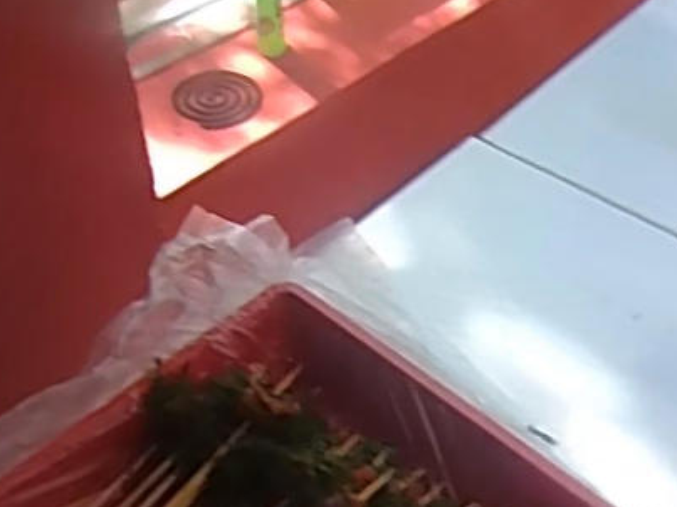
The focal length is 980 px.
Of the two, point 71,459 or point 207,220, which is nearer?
point 71,459

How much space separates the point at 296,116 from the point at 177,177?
7.14 inches

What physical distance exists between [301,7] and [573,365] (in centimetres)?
88.6

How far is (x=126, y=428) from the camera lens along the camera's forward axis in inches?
20.90

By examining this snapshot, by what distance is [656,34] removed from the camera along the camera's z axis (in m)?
0.881

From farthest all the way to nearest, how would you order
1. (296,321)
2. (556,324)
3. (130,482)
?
(556,324)
(296,321)
(130,482)

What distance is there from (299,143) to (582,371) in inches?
27.08

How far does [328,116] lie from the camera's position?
1.261 metres

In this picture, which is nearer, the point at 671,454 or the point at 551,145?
the point at 671,454

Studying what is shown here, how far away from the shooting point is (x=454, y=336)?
62.9 cm

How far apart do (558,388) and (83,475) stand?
27.8 cm

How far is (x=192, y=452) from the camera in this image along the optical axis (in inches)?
19.75

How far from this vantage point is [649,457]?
1.919 feet

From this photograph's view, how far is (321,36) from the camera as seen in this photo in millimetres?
1314

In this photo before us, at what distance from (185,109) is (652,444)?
791mm

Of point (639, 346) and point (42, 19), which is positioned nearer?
point (639, 346)

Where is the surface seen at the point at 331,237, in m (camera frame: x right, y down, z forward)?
(-0.004, -0.011, 0.654)

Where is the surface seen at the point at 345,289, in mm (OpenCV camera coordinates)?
(5, 21, 587)

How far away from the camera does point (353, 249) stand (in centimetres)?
62.5

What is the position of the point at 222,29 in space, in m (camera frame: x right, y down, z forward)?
(-0.156, -0.303, 1.326)

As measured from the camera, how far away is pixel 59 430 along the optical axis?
52.3 centimetres

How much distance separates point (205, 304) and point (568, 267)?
0.263 m

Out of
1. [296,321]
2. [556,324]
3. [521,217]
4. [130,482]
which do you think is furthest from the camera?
[521,217]
